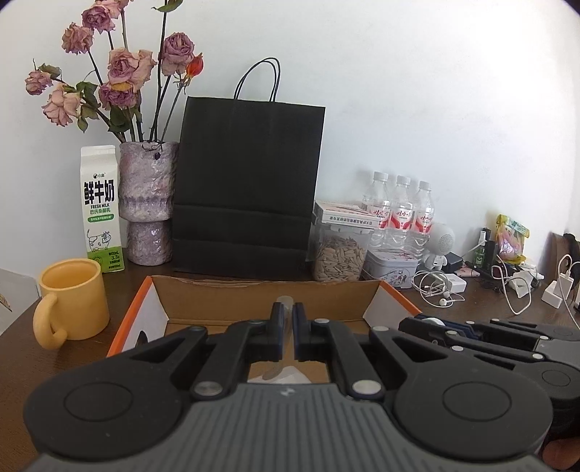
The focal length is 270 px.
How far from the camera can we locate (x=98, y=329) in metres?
0.28

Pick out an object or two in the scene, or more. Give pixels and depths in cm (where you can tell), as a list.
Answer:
- black paper bag (246, 188): 46.8 cm
- seed jar (339, 254): 51.0 cm
- yellow mug (70, 297): 23.5 cm
- open cardboard box (268, 303)
- milk carton (101, 208): 39.3 cm

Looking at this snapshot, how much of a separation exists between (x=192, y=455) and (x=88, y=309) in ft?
1.05

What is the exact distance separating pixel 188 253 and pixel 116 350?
0.32 meters

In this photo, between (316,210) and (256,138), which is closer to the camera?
(256,138)

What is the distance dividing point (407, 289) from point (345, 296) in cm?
22.9

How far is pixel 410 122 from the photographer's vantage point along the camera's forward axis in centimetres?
56.2

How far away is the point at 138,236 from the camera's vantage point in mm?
471

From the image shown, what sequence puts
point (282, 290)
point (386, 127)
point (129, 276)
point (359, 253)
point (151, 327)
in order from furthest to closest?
point (386, 127) > point (359, 253) > point (129, 276) > point (282, 290) > point (151, 327)

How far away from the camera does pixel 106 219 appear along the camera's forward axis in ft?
1.33

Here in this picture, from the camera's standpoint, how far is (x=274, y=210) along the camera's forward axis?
480 mm

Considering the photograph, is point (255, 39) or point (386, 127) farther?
point (386, 127)

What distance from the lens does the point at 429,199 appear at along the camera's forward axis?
23.22 inches

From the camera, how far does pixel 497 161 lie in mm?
615

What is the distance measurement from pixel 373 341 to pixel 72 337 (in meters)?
0.35

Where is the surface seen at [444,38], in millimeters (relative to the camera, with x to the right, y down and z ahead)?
(432, -563, 490)

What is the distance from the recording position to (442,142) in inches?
23.00

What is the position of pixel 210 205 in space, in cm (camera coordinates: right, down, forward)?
(-14.0, -6.6, 47.0)
